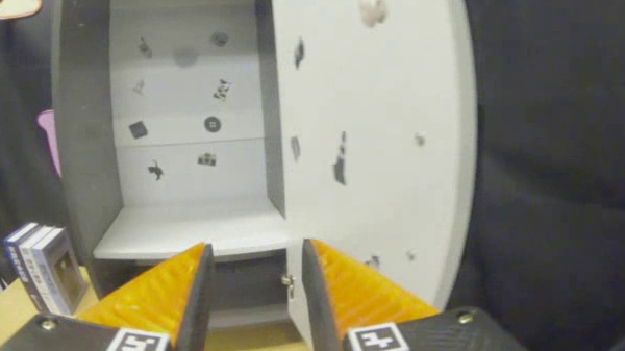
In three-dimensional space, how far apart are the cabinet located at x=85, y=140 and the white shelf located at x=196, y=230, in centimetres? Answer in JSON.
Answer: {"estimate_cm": 27.3}
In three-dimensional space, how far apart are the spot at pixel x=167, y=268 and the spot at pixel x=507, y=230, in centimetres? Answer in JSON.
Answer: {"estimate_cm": 124.8}
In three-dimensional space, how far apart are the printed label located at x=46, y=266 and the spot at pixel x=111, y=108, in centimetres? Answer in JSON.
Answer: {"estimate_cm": 46.6}
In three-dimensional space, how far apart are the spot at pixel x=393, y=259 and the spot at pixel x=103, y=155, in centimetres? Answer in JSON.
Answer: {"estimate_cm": 57.5}
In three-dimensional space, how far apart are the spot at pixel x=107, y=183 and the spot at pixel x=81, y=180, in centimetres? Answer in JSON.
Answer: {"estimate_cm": 14.4}
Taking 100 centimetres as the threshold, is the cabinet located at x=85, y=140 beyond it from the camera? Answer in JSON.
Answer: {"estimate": false}
